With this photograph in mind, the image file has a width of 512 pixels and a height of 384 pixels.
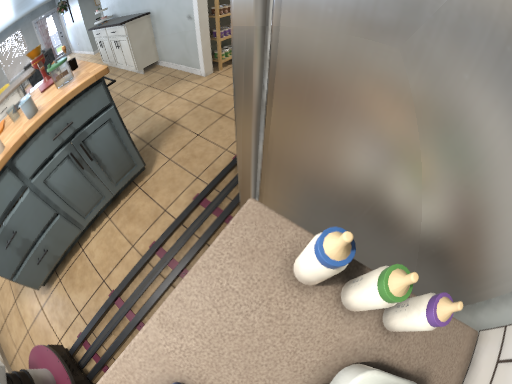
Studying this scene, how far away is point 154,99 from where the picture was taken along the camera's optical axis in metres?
2.110

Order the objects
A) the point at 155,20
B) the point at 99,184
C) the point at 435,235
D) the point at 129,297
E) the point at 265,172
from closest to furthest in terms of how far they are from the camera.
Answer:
the point at 435,235 → the point at 265,172 → the point at 129,297 → the point at 99,184 → the point at 155,20

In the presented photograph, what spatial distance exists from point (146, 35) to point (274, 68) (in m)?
3.191

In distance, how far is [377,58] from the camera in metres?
0.151

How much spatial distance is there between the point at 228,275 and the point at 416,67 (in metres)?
0.353

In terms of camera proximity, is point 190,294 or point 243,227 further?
point 243,227

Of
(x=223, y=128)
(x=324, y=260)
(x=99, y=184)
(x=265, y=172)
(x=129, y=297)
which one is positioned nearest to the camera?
(x=324, y=260)

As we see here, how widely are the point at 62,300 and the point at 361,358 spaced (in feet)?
5.897

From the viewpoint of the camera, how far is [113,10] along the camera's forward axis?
6.934ft

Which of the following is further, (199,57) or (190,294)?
(199,57)

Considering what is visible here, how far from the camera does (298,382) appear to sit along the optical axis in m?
0.215

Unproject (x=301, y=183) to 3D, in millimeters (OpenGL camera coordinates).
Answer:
(80, 15, -366)

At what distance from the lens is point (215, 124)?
1850 millimetres

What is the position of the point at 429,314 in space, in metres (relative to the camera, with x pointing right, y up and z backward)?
(0.213, -0.150, -0.167)

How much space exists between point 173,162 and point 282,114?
1499mm

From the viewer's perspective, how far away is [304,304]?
282mm

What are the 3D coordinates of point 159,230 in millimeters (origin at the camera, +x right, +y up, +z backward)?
(-640, -255, -1291)

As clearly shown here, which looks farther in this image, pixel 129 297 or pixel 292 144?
pixel 129 297

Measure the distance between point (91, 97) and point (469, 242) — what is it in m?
1.447

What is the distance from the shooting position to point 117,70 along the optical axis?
2.732 meters

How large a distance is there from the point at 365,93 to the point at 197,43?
2.568 metres

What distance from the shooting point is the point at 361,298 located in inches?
8.82

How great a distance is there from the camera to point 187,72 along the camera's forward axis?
2.464m
